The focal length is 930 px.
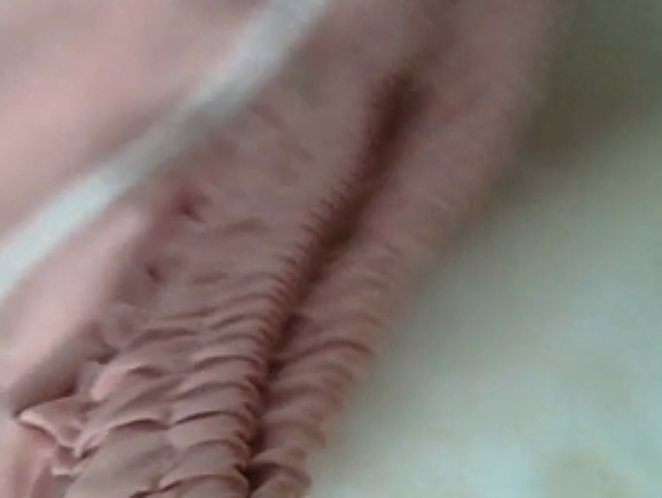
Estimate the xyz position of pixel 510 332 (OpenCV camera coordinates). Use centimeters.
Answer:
(3.6, 1.7, 19.4)

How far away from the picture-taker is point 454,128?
17.2 centimetres

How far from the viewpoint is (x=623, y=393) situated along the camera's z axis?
18.0cm

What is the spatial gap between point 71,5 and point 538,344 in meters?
0.148

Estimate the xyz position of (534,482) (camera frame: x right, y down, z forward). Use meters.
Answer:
(0.041, 0.047, 0.191)

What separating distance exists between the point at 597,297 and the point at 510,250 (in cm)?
2.0

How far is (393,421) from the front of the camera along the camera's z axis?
21.2 cm

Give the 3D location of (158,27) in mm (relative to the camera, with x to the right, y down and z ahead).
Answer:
(-41, -53, 221)

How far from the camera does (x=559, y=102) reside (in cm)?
18.7

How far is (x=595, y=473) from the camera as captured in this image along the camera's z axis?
183 mm

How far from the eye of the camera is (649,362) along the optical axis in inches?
6.95

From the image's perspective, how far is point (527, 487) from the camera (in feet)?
0.628

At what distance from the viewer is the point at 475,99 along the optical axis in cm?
17.4

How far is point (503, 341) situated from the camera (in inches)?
7.67

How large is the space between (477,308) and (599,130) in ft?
0.141
